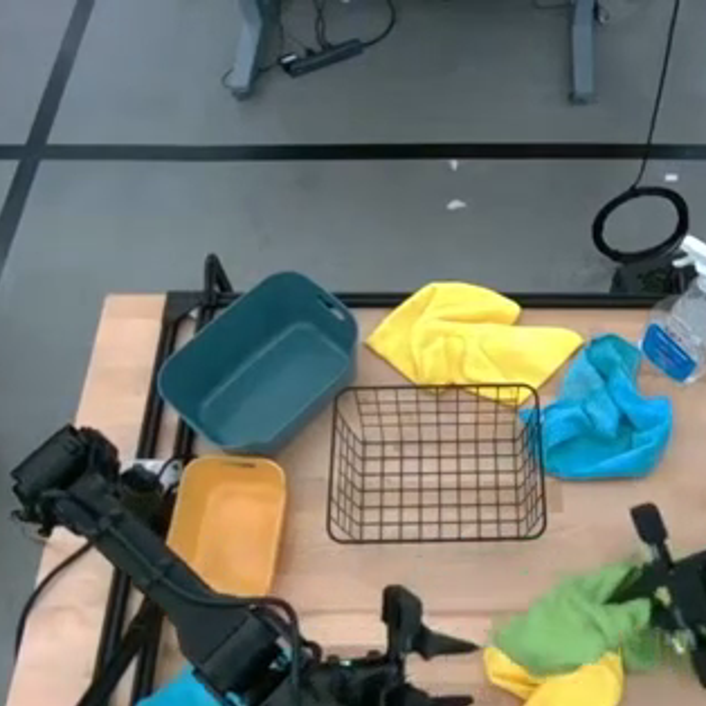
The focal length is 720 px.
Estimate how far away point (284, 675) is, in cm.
58.7
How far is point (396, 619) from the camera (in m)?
0.65
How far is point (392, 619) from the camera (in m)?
0.65
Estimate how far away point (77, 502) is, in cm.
60.3
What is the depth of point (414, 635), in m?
0.65
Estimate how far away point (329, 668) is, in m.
0.64
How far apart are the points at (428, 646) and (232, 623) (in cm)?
17.6
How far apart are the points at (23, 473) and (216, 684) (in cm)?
26.9
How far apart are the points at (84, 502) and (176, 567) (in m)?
0.10
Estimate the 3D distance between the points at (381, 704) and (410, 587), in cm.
10.6
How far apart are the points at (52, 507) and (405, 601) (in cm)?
31.2
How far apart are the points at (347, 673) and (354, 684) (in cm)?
1.4
